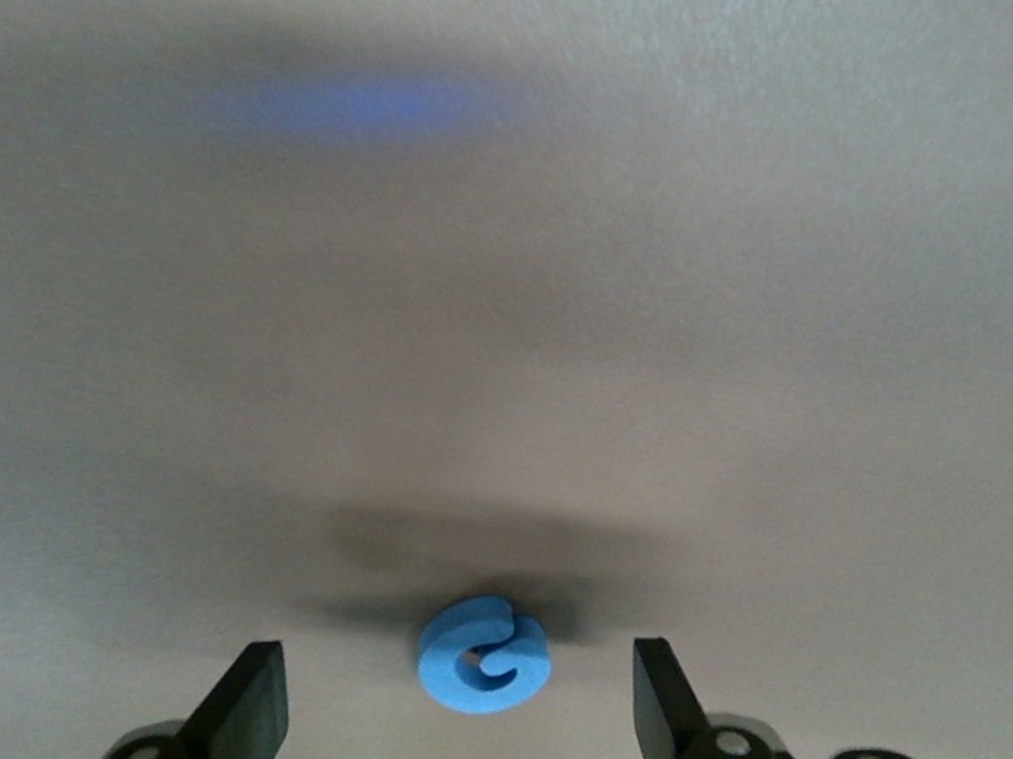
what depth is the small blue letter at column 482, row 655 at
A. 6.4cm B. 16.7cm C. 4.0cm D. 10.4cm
B.
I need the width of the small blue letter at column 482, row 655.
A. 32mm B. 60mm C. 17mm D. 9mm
A.
